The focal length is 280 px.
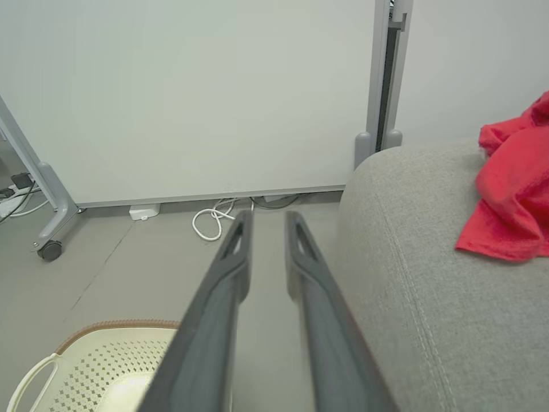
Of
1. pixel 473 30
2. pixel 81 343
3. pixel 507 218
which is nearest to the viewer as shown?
pixel 507 218

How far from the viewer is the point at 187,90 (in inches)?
26.79

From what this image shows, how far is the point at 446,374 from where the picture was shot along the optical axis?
191mm

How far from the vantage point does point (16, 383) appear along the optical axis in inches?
21.42

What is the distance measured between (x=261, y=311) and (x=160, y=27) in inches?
26.22

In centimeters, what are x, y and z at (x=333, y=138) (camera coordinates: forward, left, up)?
(74.1, -15.3, 17.8)

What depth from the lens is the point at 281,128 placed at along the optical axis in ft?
2.397

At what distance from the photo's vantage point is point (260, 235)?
0.811m

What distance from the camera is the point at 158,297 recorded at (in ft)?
2.256

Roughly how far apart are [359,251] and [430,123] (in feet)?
1.708

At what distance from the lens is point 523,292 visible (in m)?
0.205

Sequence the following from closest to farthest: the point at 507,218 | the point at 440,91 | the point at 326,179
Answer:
the point at 507,218 < the point at 440,91 < the point at 326,179

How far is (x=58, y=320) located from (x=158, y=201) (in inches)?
16.25

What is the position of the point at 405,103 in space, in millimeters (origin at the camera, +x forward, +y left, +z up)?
(673, -316, 247)

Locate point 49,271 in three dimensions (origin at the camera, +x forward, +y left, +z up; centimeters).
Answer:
(79.6, 66.4, -19.3)

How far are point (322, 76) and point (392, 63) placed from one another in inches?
6.18

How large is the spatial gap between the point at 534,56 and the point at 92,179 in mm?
1193

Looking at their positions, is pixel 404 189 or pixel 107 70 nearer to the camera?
pixel 404 189

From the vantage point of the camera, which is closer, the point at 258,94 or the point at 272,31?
the point at 272,31

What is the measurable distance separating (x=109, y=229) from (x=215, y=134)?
50.7cm

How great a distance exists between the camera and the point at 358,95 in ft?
2.198

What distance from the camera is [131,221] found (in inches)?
37.13

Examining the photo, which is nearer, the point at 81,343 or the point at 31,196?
the point at 81,343
